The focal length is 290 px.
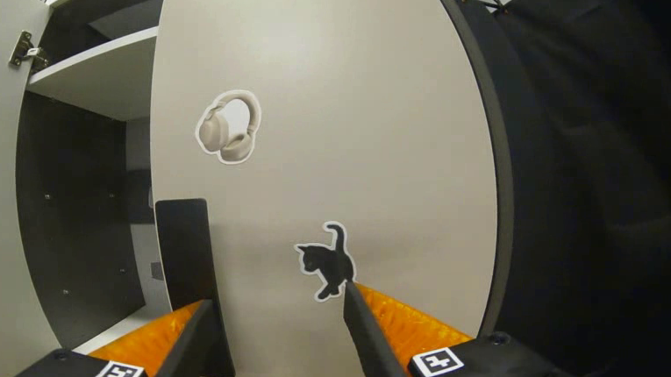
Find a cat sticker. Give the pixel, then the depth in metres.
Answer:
[327, 262], 0.168 metres

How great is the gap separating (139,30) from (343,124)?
46.4 centimetres

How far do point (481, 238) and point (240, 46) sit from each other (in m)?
0.230

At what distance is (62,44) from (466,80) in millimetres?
502

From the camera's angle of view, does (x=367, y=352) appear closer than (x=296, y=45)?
Yes

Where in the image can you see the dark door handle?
[188,266]

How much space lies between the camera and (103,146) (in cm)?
36.1

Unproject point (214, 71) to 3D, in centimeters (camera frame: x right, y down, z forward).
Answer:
(-7.8, -9.0, 16.1)

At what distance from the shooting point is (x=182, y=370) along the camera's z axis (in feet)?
0.239

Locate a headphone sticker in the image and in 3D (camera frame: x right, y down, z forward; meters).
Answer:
[228,127], at (-0.065, -0.043, 0.161)

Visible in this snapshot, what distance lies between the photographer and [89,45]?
0.876 ft

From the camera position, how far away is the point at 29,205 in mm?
182

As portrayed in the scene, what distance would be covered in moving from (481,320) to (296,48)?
0.271 m

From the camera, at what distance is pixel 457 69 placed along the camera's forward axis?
184 millimetres

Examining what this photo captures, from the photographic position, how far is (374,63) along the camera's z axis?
0.175 metres

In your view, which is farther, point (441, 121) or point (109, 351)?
point (441, 121)

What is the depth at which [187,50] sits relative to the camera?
158 millimetres

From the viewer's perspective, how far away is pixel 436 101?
0.180 m

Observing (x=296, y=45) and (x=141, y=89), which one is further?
(x=141, y=89)

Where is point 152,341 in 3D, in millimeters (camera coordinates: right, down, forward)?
(-70, 74, 81)
